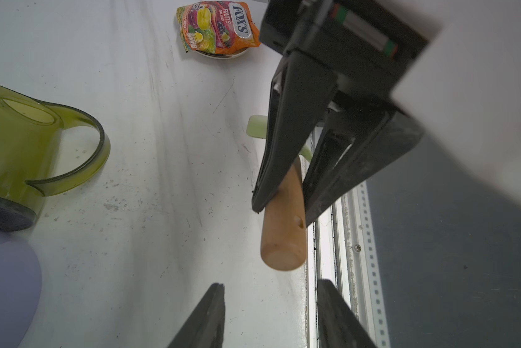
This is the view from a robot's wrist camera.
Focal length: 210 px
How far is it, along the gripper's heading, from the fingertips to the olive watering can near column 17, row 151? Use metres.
0.144 m
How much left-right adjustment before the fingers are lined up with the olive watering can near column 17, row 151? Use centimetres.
left 25.9 cm
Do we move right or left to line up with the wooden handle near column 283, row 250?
right
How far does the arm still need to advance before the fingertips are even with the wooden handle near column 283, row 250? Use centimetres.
1.3 cm
